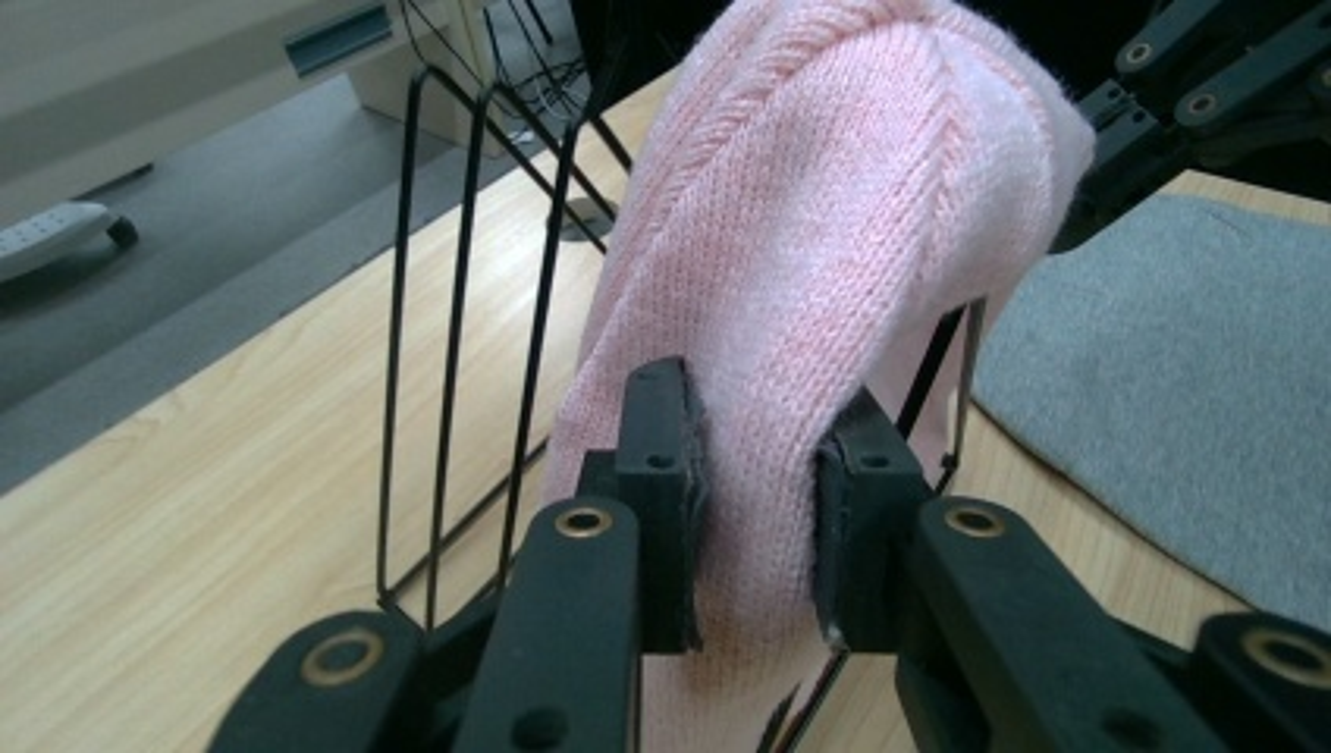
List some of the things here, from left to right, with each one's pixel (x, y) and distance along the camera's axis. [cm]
white office chair base: [54, 233]; 136.3 cm
gray cloth: [1175, 365]; 31.8 cm

